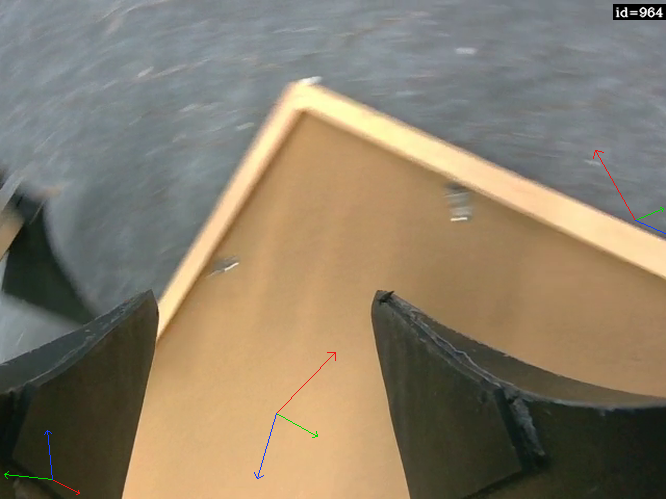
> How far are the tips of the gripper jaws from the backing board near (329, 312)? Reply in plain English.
About 12.2 centimeters.
